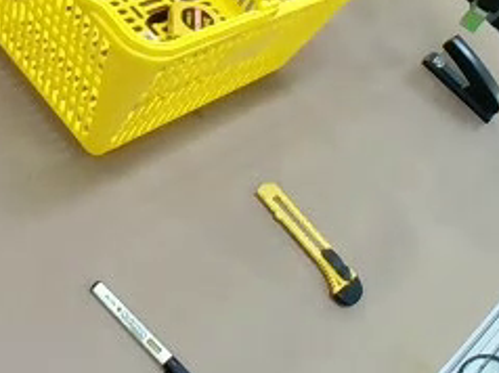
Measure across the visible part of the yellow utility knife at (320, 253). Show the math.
Actual size: about 14.5 cm
Opposite edges: (268, 182), (356, 302)
Apparent size = sqrt((356 - 268)^2 + (302 - 182)^2) = 149 px
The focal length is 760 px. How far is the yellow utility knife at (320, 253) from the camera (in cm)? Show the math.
Distance = focal length * actual size / apparent size = 760 * 14.5 / 149 = 74.0 cm
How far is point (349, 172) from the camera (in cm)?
80.6
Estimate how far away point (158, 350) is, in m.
0.613
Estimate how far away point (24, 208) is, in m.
0.632
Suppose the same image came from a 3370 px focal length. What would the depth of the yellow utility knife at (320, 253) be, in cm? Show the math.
Distance = focal length * actual size / apparent size = 3370 * 14.5 / 149 = 328.0 cm
